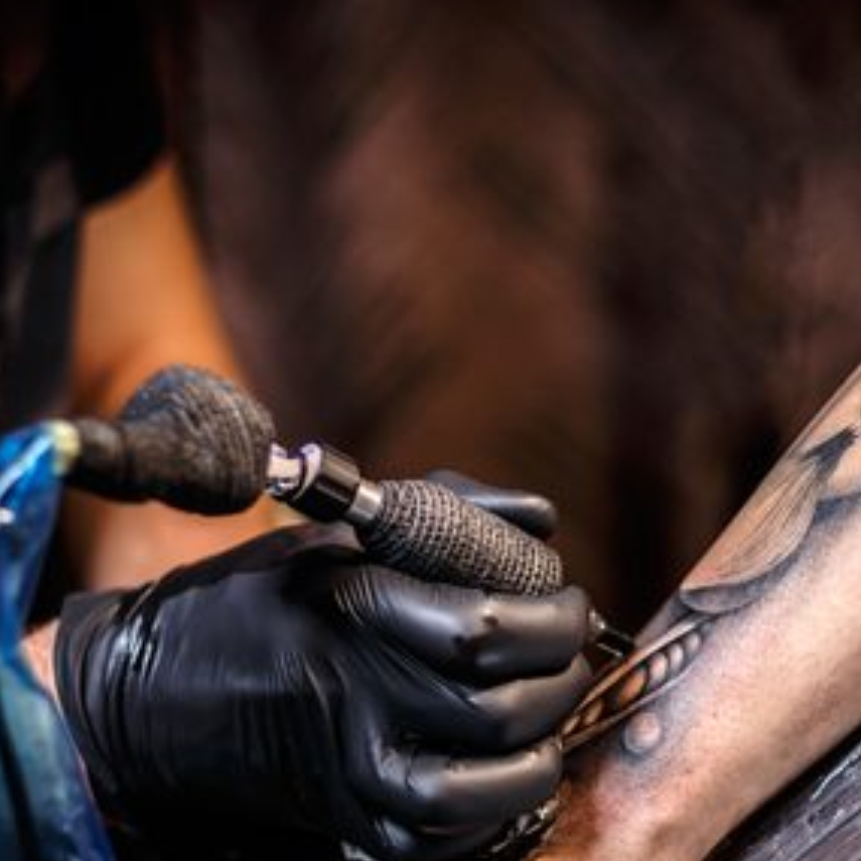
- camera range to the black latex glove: 12.8 in
